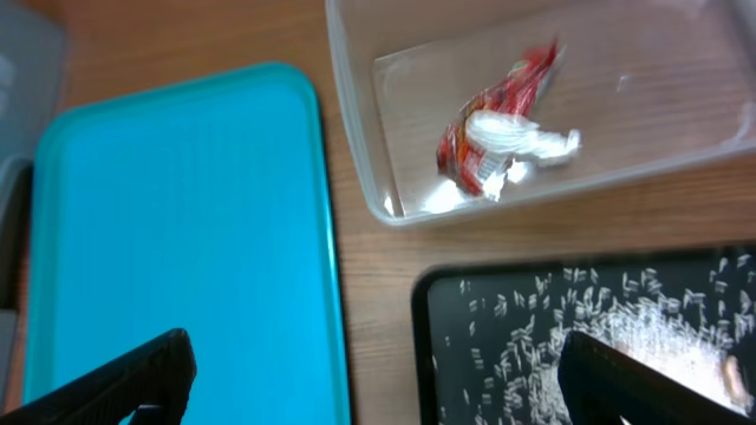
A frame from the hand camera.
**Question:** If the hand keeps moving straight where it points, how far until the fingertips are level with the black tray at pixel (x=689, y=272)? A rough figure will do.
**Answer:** About 7 in along the axis.

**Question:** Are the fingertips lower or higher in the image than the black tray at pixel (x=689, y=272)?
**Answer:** In the image, the fingertips appear lower than the black tray at pixel (x=689, y=272).

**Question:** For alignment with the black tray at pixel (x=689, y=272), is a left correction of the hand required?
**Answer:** no

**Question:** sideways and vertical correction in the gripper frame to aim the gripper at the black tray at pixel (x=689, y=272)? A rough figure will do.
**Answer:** The gripper should go 9 in to the right and 3 in down.

